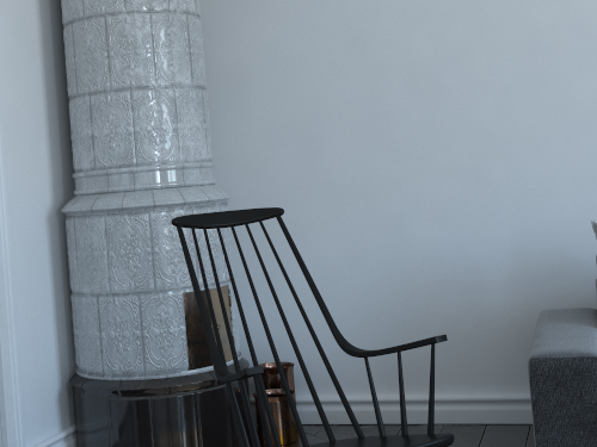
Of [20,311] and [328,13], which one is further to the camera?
[328,13]

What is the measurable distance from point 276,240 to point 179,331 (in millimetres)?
725

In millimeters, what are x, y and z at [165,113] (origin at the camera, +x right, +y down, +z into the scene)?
(-545, -449, 4258)

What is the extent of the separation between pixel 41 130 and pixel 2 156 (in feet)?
1.29

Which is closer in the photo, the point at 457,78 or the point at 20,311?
the point at 20,311

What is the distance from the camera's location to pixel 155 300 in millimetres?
4208

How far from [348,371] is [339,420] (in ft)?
0.70

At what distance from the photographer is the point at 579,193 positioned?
14.4 feet

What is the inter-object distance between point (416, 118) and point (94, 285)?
1.53 meters

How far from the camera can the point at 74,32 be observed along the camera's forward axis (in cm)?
430

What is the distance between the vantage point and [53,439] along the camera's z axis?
4288mm

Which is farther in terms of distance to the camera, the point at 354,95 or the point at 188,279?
the point at 354,95

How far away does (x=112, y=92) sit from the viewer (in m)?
4.22

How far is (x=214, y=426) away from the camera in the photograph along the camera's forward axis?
14.1 feet

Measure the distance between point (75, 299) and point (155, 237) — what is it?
478 millimetres

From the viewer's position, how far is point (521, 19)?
4.41 meters

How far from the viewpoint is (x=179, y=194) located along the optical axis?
13.9 feet

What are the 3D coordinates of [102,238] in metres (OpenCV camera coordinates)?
(-0.79, 0.06, 4.22)

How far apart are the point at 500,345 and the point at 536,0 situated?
4.73ft

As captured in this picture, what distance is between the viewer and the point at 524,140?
444 cm

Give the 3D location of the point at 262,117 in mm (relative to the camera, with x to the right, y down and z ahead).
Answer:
(-164, -480, 4723)
